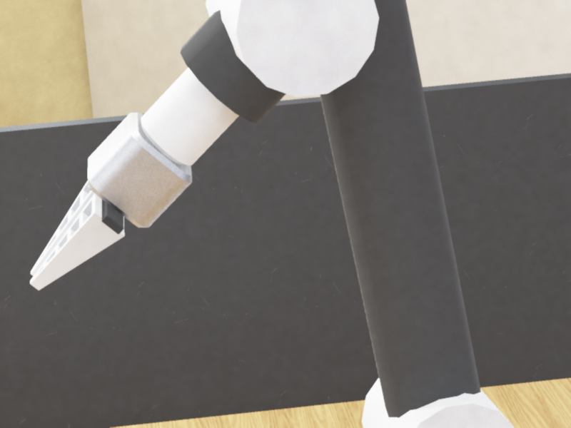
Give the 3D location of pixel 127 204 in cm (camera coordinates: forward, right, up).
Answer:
(139.3, -10.8, 0.7)

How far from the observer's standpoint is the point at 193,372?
222.5cm

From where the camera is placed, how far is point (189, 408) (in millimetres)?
2236

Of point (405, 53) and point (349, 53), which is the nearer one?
point (349, 53)

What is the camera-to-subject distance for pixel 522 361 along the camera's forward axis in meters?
2.263

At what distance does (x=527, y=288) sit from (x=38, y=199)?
541 mm

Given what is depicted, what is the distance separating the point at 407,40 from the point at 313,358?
0.855 metres

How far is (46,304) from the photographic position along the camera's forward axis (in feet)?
7.166

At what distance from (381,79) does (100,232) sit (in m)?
0.222

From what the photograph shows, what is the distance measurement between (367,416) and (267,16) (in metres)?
0.388

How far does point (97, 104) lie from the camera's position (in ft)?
20.024

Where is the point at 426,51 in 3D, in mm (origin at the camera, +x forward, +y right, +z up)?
(5093, 351, 406)

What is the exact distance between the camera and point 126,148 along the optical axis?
138.0 cm

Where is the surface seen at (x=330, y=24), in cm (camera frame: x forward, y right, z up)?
(133.0, 2.9, 12.3)

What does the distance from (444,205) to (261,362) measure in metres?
0.782

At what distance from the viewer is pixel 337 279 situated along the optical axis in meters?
2.212

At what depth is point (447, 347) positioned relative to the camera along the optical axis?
148.9 centimetres

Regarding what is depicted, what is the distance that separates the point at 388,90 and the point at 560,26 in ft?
11.193

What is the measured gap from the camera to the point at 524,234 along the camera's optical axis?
222.0 cm
